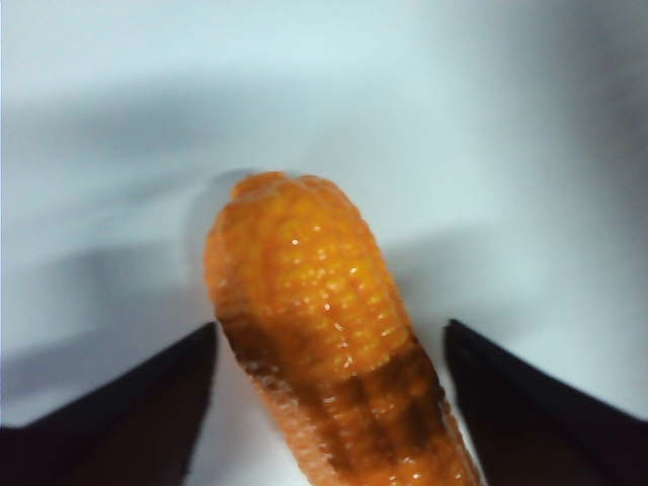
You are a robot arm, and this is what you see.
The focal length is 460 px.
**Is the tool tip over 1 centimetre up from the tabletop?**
yes

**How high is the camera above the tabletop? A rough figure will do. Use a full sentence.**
The lens's height over the tabletop is 16 centimetres.

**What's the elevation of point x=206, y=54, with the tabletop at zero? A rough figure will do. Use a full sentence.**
Measured up from the tabletop, point x=206, y=54 is at 0 centimetres.

